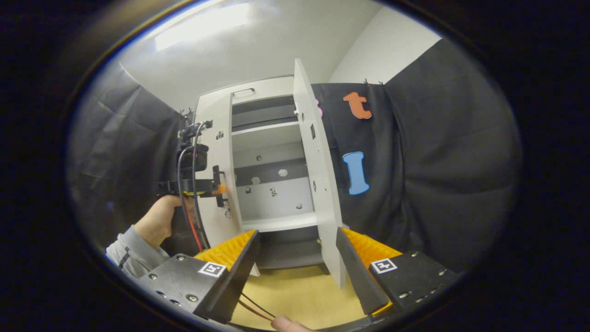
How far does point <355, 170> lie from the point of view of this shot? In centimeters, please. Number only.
90.8
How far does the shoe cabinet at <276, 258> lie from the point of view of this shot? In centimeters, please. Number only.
58.6
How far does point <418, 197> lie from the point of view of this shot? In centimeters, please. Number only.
77.9
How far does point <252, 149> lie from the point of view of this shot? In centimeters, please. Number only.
83.5
